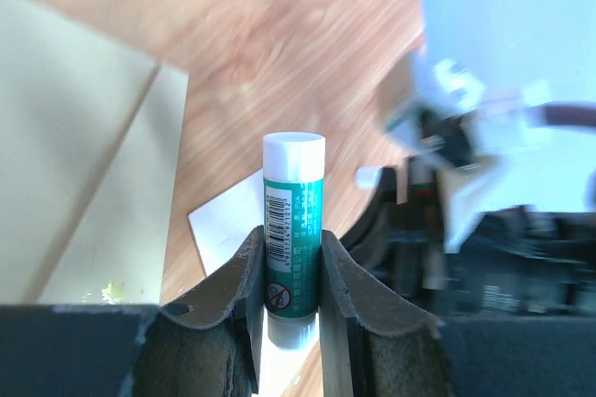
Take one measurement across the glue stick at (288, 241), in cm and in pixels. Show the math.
Actual size: about 1.8 cm
Opposite edges: (265, 241), (320, 241)
Size in the image = 320 - 265 = 55 px
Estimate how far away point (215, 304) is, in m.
0.08
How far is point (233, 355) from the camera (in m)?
0.06
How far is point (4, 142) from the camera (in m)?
0.12
